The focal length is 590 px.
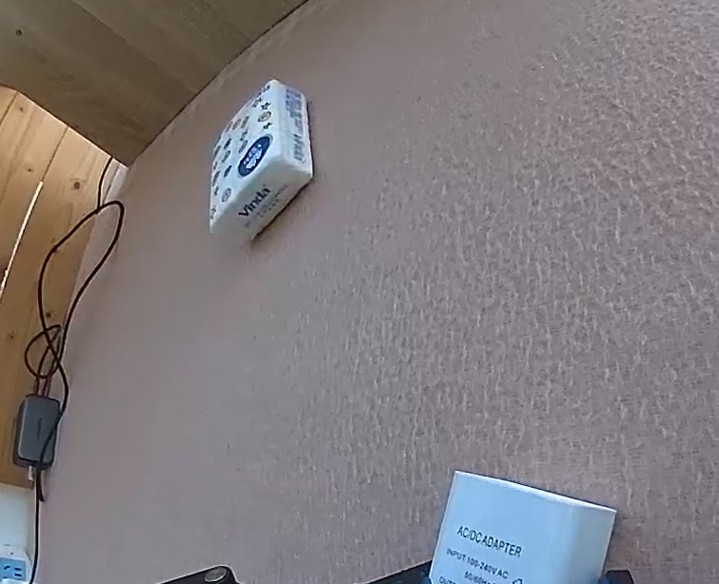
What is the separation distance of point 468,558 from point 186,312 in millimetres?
261

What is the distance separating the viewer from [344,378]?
20.1 cm

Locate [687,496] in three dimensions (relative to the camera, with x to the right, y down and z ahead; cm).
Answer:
(6.7, 4.1, 10.3)

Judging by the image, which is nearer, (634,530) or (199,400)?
(634,530)

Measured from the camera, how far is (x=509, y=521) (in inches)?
4.26

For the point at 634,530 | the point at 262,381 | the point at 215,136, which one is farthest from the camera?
the point at 215,136

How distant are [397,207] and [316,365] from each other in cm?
6.4

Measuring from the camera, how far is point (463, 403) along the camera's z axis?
6.23 inches

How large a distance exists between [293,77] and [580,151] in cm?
24.0

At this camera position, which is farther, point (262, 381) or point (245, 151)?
point (245, 151)

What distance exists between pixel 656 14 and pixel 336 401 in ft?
0.557

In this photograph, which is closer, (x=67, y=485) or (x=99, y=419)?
(x=99, y=419)

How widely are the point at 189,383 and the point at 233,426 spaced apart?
63 millimetres

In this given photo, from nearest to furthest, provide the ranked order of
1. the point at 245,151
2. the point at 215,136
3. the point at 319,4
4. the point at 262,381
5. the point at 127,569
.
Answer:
the point at 262,381
the point at 245,151
the point at 127,569
the point at 319,4
the point at 215,136

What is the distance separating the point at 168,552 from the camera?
26.8 cm

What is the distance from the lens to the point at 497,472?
14.1 centimetres

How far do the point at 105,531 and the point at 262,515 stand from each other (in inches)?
8.21

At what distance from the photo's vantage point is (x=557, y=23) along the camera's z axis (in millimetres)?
194

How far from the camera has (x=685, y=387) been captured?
113 millimetres

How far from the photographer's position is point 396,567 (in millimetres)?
155

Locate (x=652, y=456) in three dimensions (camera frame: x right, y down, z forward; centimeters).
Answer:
(6.3, 3.4, 11.2)

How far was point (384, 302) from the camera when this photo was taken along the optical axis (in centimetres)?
20.0

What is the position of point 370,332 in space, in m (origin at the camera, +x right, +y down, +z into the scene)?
(0.004, 0.014, 0.199)
